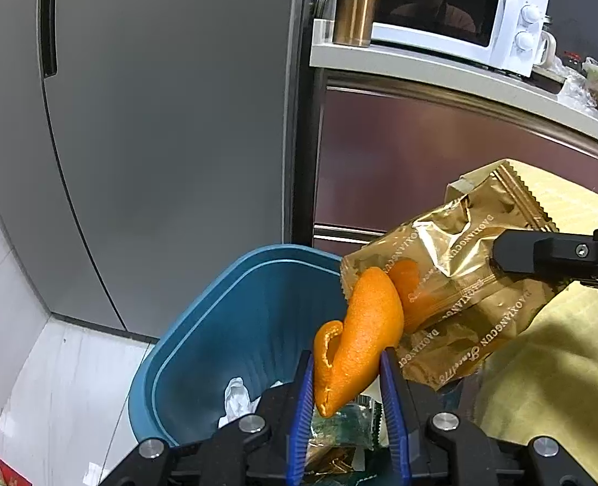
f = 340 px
[request] So how far away from us is the spot at (x=306, y=338) in this picture?
[reply] 12.9 inches
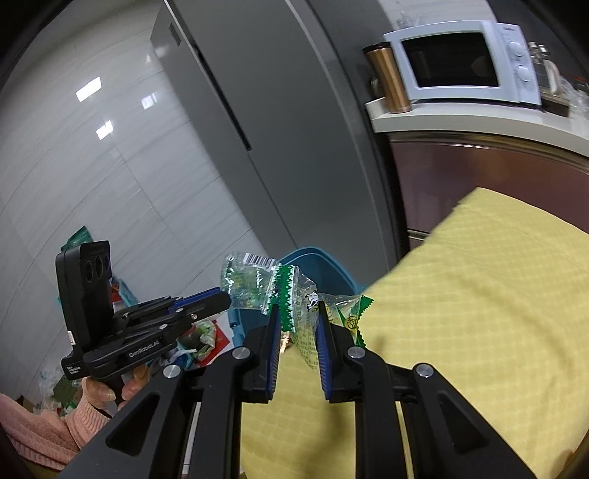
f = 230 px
[request] So how far away from us is the spot at (x=191, y=258) in this picture?
[reply] 48.7 inches
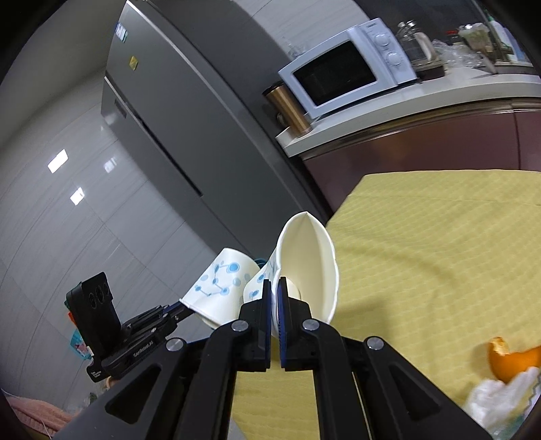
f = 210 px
[request] So how far away from us is the spot at (x=226, y=262) in this picture?
[reply] 8.4 inches
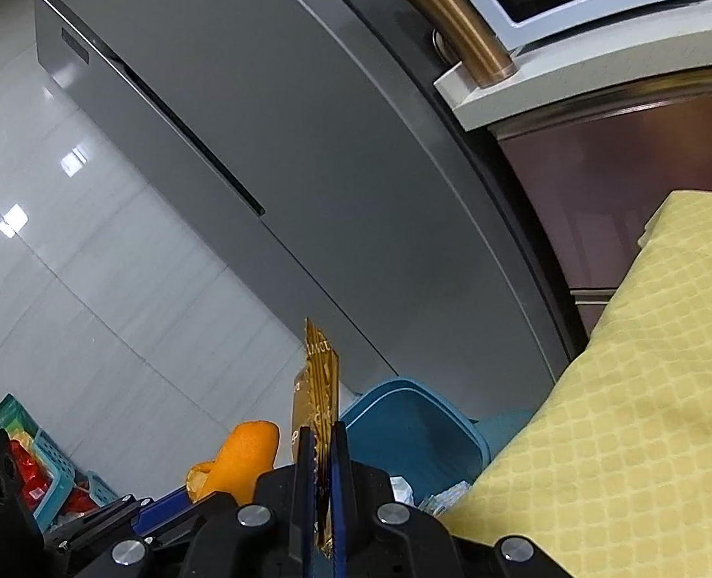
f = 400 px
[request] So how far away from us is the spot at (x=161, y=408) in this picture?
[reply] 44.7 inches
